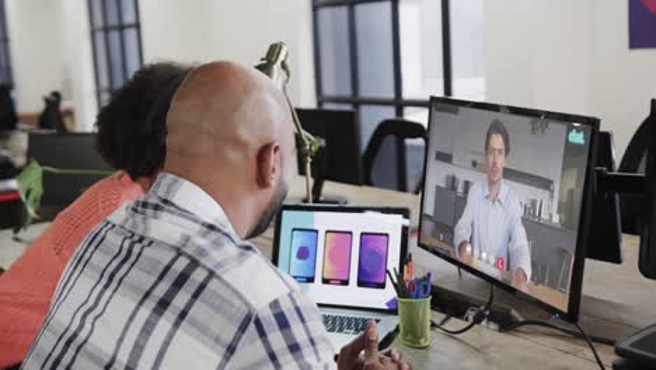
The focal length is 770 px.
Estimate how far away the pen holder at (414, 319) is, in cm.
150.4
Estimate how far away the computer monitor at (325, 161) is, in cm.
292.0
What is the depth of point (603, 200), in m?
1.701
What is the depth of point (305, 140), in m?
1.916
